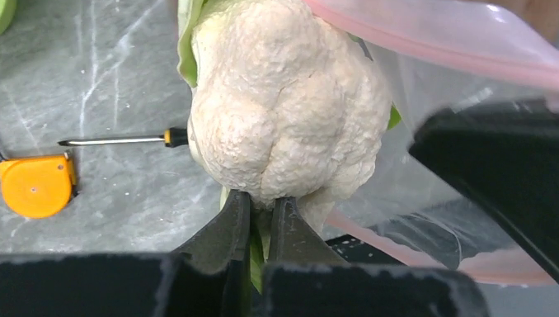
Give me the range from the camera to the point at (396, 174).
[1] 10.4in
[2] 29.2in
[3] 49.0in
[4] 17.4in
[4]
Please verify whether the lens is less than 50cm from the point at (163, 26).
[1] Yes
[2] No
[1]
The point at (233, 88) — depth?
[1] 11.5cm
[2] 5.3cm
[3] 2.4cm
[1]
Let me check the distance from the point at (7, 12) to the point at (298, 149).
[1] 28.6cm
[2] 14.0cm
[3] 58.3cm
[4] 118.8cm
[1]
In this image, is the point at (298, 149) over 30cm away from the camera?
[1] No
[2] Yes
[1]
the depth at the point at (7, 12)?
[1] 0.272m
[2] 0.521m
[1]
